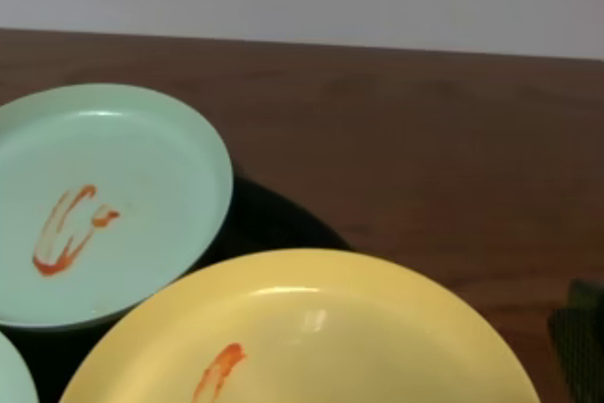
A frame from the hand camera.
With a forward move of 6.8 cm, do the fingertips end up short of where they'd be level with the yellow plate @ 305,354? (Y/N)
=> Y
Say right or left: where are the gripper jaws relative to the yellow plate @ 305,354 in the photo?
=> left
Down or up in the image: which way moves the gripper toward the yellow plate @ 305,354?
=> down
